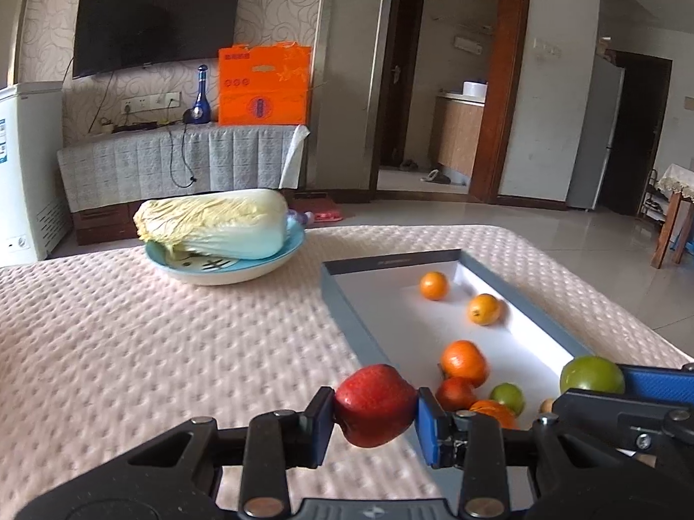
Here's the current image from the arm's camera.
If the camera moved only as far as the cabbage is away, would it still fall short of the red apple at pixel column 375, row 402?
No
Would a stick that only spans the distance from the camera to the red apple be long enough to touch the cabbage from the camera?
No
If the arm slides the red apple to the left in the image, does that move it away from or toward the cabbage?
Toward
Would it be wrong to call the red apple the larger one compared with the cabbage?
Yes
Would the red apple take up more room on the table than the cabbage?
No
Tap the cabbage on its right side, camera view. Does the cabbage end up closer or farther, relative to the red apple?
Farther
